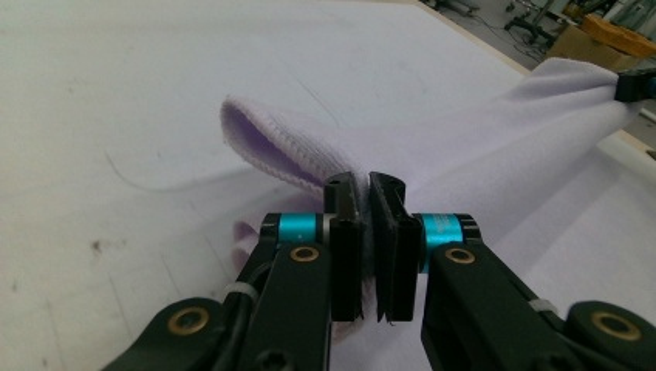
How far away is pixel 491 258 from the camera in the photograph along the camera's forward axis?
7.0cm

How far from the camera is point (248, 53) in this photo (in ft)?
0.910

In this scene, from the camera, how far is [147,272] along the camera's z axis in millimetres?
137

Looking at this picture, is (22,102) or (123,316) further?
(22,102)

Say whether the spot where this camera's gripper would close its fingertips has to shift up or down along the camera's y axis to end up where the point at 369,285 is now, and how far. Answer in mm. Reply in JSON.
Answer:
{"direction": "down", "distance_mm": 21}

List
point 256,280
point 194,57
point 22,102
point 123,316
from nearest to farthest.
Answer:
point 256,280 → point 123,316 → point 22,102 → point 194,57

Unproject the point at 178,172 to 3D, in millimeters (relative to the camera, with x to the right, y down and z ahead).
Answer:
(-78, -7, 176)

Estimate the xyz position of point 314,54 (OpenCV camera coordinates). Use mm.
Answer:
(-12, -121, 309)

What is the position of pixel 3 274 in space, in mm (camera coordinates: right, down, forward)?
(-118, 33, 122)

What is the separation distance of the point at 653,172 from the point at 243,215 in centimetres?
42.2

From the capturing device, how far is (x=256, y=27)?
315mm

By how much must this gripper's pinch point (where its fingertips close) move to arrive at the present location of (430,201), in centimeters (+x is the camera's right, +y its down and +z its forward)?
(4.5, 0.1, 6.4)

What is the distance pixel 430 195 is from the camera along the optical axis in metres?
0.179

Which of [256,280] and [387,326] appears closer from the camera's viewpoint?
[256,280]

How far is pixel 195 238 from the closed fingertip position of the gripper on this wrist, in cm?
8.2

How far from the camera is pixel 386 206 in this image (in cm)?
8.8

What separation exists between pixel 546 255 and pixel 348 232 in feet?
0.628

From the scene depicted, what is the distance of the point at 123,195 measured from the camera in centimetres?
15.7

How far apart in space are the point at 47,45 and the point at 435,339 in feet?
0.909

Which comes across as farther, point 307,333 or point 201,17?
point 201,17

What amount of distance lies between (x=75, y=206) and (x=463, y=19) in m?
3.526

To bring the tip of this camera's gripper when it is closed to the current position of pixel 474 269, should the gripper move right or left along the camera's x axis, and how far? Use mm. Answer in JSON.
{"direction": "right", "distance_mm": 19}

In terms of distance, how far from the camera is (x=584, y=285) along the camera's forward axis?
8.01 inches

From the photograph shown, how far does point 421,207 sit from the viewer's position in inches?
6.90

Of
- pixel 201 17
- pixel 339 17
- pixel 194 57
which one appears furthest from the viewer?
pixel 339 17

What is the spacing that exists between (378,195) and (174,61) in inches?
8.46
